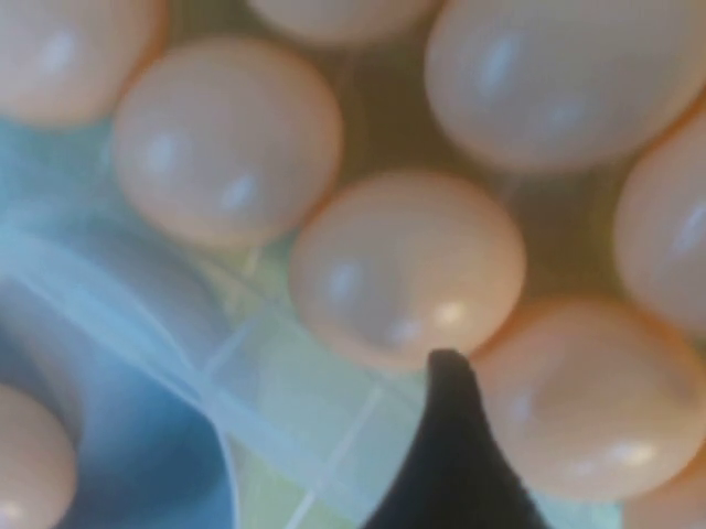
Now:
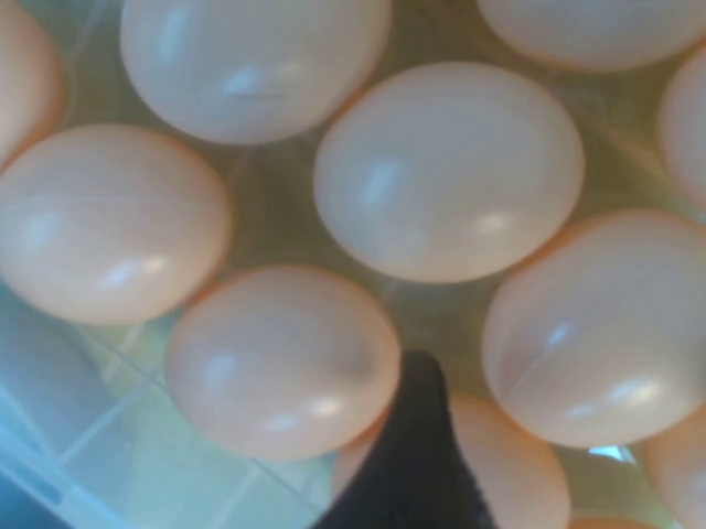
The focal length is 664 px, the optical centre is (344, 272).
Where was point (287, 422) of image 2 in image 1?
[415, 328]
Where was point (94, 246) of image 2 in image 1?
[215, 164]
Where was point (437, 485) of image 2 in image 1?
on the gripper
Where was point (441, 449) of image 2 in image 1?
on the gripper
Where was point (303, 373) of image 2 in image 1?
[429, 276]
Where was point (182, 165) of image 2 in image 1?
[291, 77]
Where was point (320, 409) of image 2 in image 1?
[448, 312]
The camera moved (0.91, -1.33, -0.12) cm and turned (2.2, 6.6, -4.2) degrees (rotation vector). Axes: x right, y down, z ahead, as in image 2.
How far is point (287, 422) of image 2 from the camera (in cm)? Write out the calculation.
Match in image 1: (415, 328)
Lens distortion: small
Corrected for the turn = (415, 328) rotated by (-2.2, -6.6, 4.2) degrees = (333, 356)
Parallax in y = 356 - 422 = -66 px
Pixels from centre = 356 - 272 = 84 px
Depth = (focal length · move down - pixels from centre · move ahead) / parallax = (664 · (-1.33) - 84 · (-0.12)) / (-66) = (-883.12 - (-10.08)) / (-66) = -873.04 / (-66) = 13.2 cm
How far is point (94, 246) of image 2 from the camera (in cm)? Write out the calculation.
Match in image 1: (215, 164)
Lens distortion: small
Corrected for the turn = (215, 164) rotated by (-2.2, -6.6, 4.2) degrees = (142, 175)
Parallax in y = 175 - 246 = -71 px
Pixels from centre = 175 - 272 = -97 px
Depth = (focal length · move down - pixels from centre · move ahead) / parallax = (664 · (-1.33) - (-97) · (-0.12)) / (-71) = (-883.12 - 11.64) / (-71) = -894.76 / (-71) = 12.6 cm
